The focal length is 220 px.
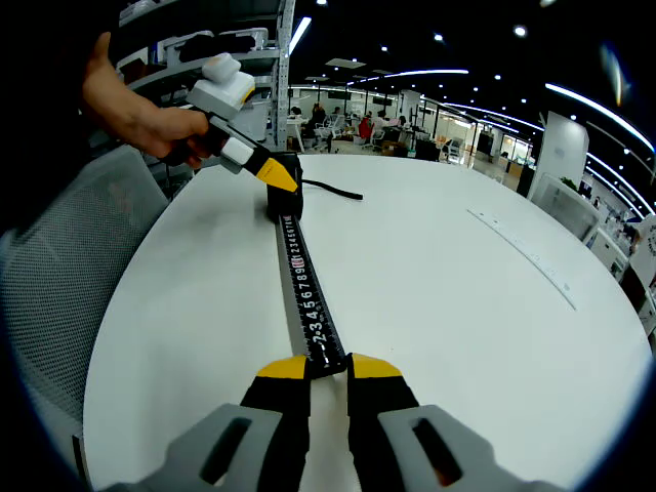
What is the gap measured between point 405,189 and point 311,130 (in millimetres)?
4410

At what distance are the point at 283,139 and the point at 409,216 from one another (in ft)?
3.104

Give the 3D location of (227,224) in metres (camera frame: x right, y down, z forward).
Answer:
(-0.141, -0.038, 0.269)

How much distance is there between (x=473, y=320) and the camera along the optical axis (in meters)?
0.162

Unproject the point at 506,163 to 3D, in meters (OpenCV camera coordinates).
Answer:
(5.073, -2.593, 4.354)

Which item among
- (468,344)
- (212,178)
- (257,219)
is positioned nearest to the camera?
(468,344)

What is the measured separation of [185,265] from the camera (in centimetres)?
19.8

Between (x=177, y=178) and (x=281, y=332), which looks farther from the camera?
(x=177, y=178)

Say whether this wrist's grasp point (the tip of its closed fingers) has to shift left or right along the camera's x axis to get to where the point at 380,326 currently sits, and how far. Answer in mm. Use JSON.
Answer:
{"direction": "right", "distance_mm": 34}

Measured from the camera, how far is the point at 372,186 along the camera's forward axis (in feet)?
1.368

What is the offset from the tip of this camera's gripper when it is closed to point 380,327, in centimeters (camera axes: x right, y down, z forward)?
(3.4, -0.4, 3.3)

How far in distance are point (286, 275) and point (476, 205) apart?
17.41 inches

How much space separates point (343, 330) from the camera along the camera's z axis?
0.510 feet

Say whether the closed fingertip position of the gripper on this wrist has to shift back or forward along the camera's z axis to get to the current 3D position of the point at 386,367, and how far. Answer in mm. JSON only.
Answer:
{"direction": "back", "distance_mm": 37}

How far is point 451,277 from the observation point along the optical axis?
20.9cm

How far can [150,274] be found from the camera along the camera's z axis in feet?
0.593

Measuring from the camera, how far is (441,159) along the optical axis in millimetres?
4419

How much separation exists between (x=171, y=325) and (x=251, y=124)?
1267 mm

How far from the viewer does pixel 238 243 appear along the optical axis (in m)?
0.236

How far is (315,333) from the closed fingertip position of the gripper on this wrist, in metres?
0.019

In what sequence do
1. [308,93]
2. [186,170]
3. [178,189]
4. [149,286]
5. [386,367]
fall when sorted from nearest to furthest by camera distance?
1. [386,367]
2. [149,286]
3. [186,170]
4. [178,189]
5. [308,93]

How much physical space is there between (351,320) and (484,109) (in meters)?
7.605

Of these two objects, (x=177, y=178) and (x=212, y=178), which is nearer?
(x=212, y=178)

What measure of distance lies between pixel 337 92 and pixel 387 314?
6.797 m

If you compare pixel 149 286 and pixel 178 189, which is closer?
pixel 149 286

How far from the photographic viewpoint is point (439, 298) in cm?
18.4

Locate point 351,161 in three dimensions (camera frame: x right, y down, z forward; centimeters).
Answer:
(5.6, -26.4, 58.5)
